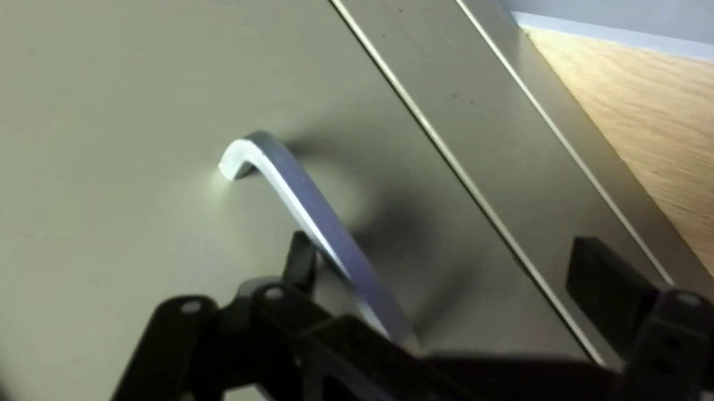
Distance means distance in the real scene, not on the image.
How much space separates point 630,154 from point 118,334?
0.31m

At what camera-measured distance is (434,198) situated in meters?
0.22

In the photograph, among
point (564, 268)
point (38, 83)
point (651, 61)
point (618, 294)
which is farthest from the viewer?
point (651, 61)

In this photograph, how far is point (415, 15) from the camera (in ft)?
0.90

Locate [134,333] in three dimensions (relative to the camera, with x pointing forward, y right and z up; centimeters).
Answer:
(13.6, -6.5, -3.9)

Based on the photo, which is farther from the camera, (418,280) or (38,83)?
(418,280)

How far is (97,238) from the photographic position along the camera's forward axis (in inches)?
5.59

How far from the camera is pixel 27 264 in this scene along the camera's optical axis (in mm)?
130

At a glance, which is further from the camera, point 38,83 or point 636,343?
point 38,83

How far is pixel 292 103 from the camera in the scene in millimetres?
203

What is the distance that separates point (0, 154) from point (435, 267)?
6.39 inches

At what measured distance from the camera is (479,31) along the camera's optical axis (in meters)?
0.30

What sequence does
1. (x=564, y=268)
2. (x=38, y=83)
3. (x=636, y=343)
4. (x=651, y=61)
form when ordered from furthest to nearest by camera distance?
(x=651, y=61), (x=564, y=268), (x=38, y=83), (x=636, y=343)

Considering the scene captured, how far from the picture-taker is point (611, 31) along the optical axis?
0.31 meters

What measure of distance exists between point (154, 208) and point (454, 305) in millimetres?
126

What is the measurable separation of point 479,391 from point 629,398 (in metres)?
0.02

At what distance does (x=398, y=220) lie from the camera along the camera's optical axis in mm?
206

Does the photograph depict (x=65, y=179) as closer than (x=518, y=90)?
Yes

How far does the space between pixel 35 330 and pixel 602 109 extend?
0.32 meters

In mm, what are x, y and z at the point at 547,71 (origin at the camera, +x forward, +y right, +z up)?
(317, 126, 86)

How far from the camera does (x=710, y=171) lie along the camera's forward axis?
287 millimetres

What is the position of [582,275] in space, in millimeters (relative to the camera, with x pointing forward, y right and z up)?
(152, 72, -24)

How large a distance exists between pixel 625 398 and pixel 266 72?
17.5 centimetres
